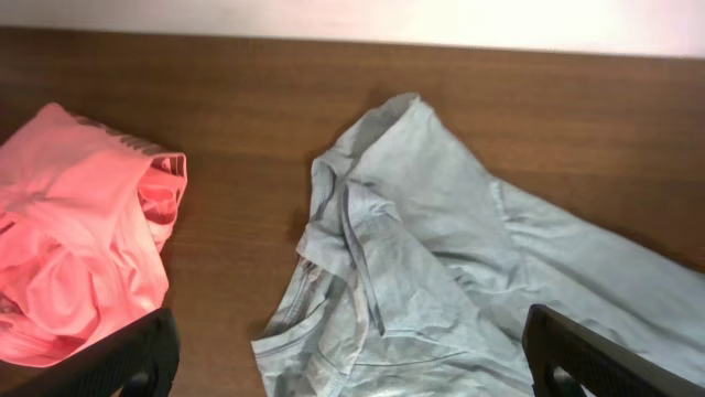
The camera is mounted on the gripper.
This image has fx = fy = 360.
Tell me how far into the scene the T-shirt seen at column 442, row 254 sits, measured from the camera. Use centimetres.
approx. 34.2 cm

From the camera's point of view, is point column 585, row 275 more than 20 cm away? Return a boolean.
true

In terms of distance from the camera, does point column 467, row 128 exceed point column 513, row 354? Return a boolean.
true

